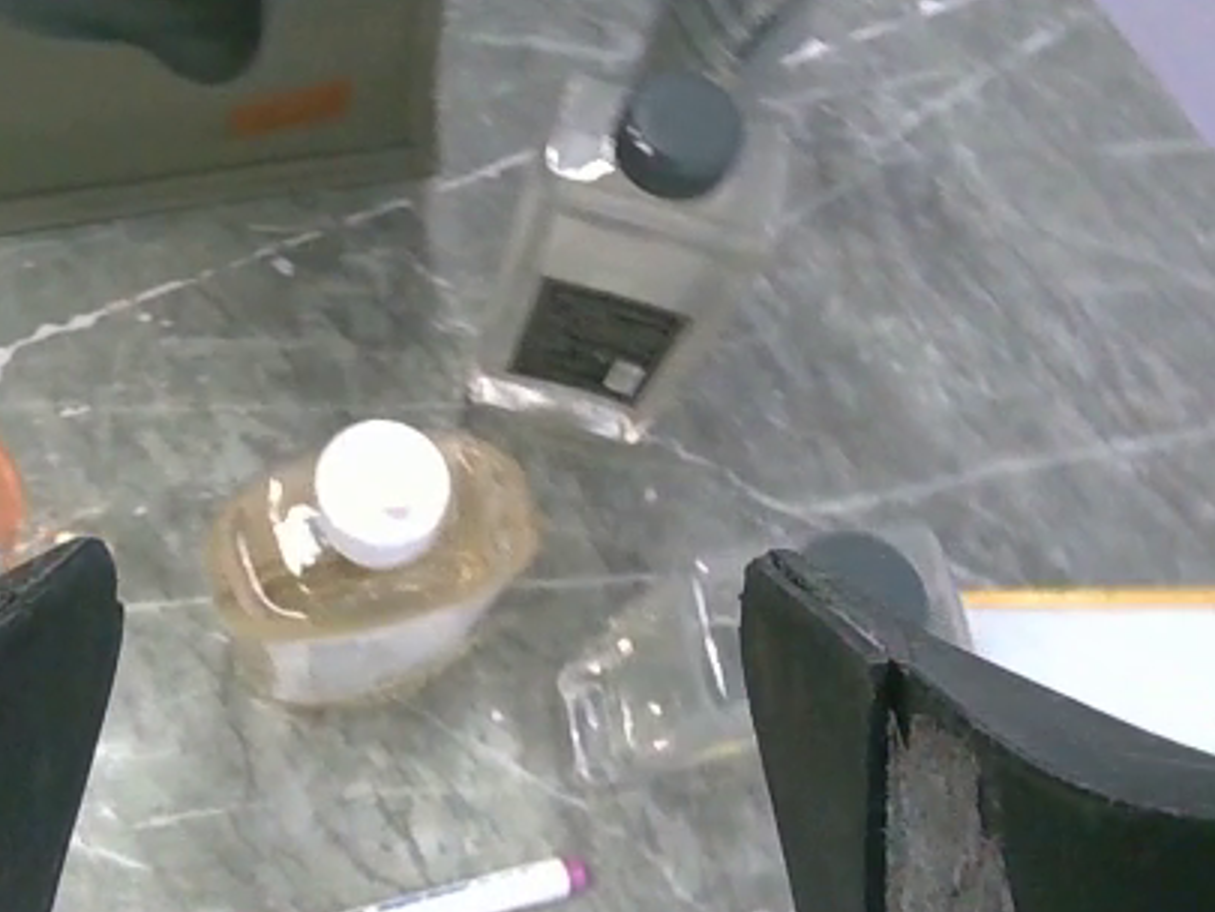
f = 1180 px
the dark cap @ (676, 148) grasp width - 3.2 cm
Euclidean the white cap @ (382, 478)–the dark cap @ (676, 148) - 12.7 cm
the white cap @ (382, 478) grip opening - 3.1 cm
camera proximity the white cap @ (382, 478) vs the pink marker - The white cap
camera-to-dark cap @ (676, 148) distance - 32.0 cm
